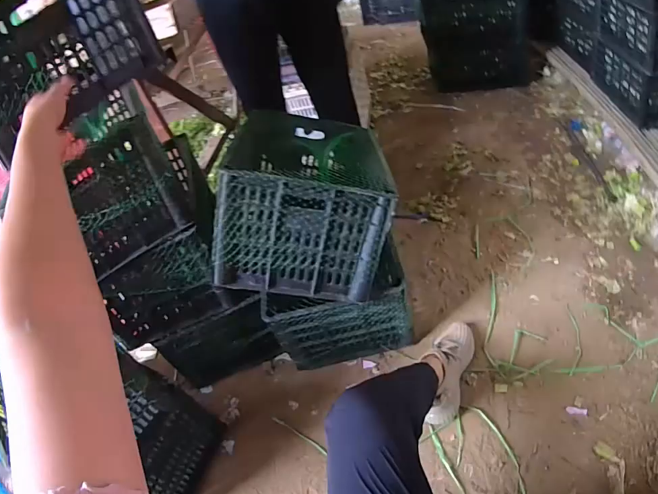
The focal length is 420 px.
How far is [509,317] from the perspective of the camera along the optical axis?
95.0 cm

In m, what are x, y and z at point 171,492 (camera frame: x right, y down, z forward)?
(-0.372, 0.541, 0.775)

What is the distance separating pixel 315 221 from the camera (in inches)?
27.25

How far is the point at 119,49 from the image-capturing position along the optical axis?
50.0 cm

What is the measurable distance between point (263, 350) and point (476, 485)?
1.960ft

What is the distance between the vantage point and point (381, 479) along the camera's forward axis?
417mm

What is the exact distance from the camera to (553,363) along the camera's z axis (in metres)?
0.824

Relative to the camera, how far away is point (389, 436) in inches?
17.21

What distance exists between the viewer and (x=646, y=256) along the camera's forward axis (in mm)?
948

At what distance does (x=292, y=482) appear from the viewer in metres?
0.811

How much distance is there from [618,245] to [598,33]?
3.357 ft

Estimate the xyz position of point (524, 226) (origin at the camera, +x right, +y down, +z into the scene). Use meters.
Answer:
(0.585, -0.068, 1.157)

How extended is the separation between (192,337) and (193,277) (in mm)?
201

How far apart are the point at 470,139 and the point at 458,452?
1194mm

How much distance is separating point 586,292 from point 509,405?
0.385 metres

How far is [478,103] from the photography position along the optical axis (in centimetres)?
176.6

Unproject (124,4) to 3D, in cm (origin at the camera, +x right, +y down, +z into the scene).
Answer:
(-30.7, -35.5, 48.1)

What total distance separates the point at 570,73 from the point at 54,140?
6.497 feet
